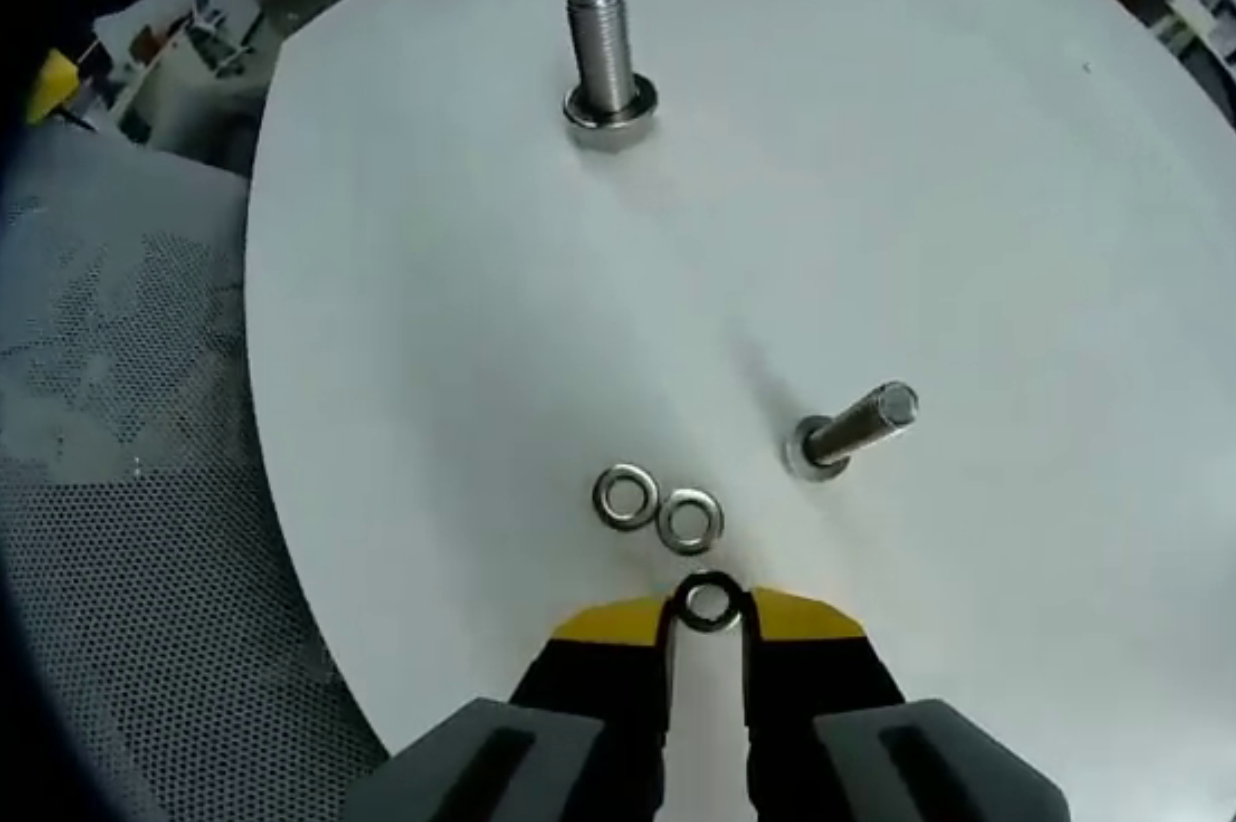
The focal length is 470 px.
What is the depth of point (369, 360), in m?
0.147
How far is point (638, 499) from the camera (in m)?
0.135
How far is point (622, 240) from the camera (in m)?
0.159
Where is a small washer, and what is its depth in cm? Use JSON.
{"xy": [620, 474], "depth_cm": 13.7}
